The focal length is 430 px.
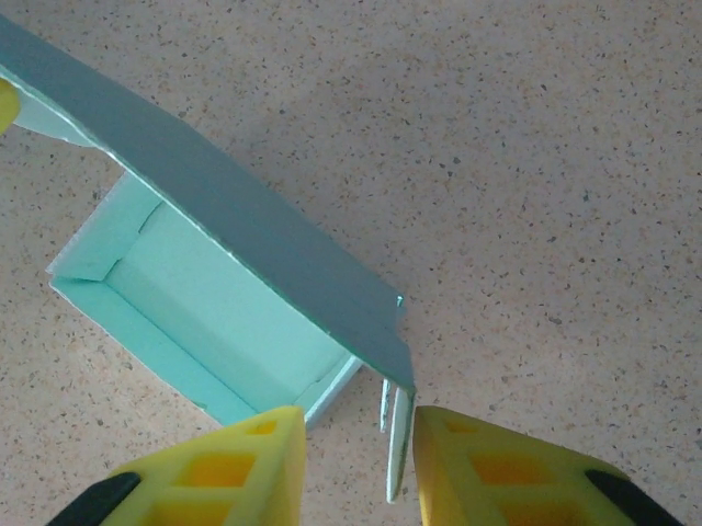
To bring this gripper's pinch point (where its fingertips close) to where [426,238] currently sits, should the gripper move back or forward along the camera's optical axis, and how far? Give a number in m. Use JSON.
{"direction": "forward", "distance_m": 0.159}

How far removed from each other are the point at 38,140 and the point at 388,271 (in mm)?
235

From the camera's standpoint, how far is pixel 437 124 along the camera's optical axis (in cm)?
25.7

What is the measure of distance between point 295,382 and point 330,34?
0.214 metres

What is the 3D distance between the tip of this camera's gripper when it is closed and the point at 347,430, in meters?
0.162

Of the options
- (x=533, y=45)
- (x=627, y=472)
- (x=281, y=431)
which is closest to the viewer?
(x=281, y=431)

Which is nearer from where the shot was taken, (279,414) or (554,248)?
(279,414)

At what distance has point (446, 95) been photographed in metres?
0.259

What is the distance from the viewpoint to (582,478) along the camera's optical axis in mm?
61

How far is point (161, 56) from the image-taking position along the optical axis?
0.885 feet

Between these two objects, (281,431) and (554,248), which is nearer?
(281,431)

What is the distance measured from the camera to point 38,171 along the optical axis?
0.267 m

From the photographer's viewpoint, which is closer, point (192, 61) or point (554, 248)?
point (554, 248)

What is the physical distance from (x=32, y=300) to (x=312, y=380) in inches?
7.02

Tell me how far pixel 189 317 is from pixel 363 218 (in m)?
0.119

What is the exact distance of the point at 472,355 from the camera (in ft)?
0.802

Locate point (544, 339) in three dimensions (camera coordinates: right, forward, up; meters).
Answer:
(0.109, 0.244, -0.041)

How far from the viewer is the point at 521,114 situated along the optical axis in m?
0.256

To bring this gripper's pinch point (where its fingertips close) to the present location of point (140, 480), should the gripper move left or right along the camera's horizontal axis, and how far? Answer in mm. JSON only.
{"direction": "left", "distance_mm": 32}

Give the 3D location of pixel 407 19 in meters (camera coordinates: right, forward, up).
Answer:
(0.034, 0.264, 0.154)

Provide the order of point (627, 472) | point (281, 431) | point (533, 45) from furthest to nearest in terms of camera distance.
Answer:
1. point (533, 45)
2. point (627, 472)
3. point (281, 431)

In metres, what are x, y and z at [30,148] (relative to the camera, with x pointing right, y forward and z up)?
(-0.204, 0.268, 0.075)

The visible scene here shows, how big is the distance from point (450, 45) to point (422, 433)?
250 millimetres

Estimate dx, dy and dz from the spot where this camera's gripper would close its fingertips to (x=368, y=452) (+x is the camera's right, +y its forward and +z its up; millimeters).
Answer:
(7, 149, -70)

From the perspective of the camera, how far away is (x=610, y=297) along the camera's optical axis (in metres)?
0.244

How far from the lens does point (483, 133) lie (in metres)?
0.256

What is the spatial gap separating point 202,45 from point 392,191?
0.153 metres
